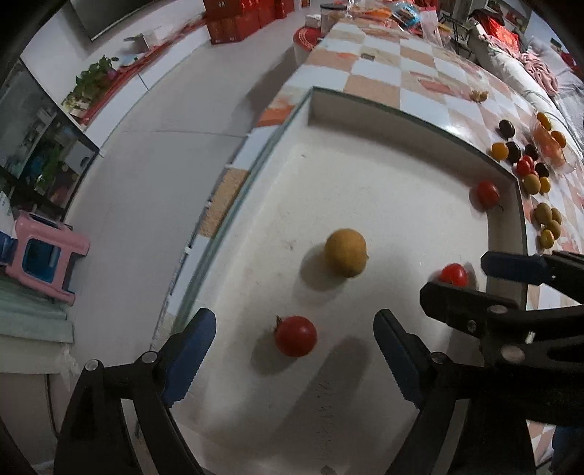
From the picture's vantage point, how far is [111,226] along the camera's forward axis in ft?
2.752

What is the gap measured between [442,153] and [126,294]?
1.075m

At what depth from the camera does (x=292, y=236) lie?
15.2cm

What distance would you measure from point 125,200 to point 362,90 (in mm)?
1139

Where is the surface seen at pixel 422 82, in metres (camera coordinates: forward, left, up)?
(0.212, -0.180, 0.234)

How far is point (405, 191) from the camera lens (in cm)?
15.8

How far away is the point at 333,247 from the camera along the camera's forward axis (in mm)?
123

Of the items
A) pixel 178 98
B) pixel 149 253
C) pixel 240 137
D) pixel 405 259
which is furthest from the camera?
pixel 178 98

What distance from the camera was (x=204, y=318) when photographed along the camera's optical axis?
99 millimetres

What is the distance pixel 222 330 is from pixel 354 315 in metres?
0.085

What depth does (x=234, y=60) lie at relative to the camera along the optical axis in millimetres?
1150

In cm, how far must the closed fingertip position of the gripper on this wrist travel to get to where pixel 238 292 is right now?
3.9

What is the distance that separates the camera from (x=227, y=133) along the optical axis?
0.925 metres

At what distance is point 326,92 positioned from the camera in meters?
0.156

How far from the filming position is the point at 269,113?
19.4 centimetres

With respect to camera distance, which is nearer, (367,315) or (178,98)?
(367,315)

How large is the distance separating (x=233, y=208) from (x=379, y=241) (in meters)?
0.098

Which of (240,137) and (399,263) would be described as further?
(240,137)

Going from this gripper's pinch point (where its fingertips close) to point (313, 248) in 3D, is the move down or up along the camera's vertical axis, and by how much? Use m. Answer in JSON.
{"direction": "up", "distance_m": 0.036}

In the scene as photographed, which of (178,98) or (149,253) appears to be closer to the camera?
(149,253)

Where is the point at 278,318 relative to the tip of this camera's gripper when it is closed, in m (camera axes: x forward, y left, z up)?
(0.003, 0.009, -0.007)

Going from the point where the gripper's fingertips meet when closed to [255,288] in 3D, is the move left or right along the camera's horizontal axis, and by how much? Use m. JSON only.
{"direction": "left", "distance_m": 0.025}

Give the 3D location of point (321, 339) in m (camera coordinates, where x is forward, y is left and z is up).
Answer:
(0.129, -0.017, -0.055)

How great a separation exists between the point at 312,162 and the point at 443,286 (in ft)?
0.432

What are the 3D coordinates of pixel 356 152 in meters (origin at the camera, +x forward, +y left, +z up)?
(0.172, -0.052, 0.081)

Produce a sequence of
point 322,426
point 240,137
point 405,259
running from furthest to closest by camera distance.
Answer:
point 240,137 → point 405,259 → point 322,426

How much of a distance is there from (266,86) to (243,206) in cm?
125.4
